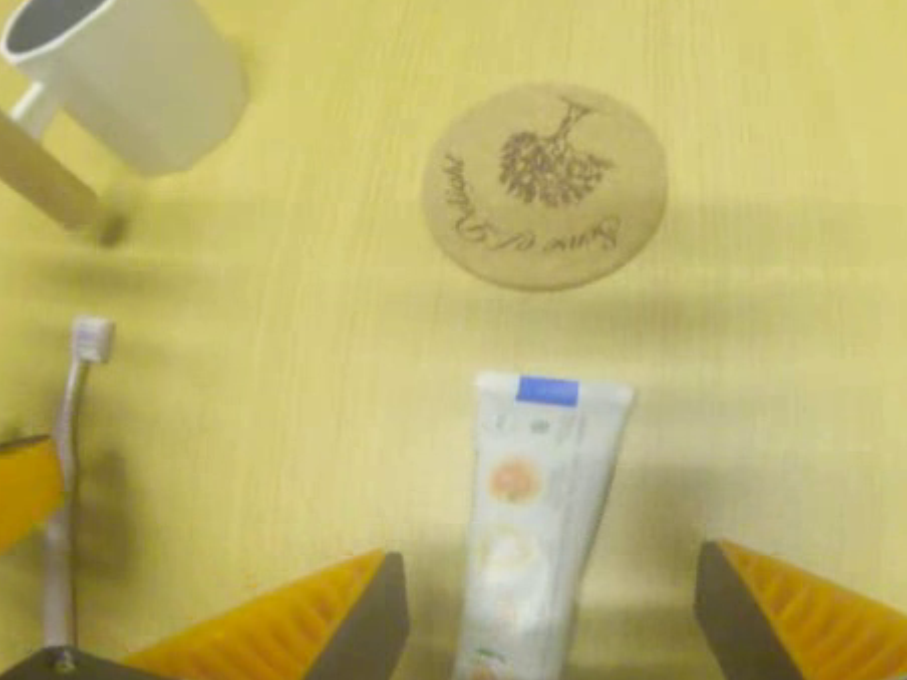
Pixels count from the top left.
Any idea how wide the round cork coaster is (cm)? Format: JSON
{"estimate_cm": 9.3}

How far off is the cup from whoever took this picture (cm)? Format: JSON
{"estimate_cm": 18.9}

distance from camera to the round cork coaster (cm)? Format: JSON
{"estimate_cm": 24.1}

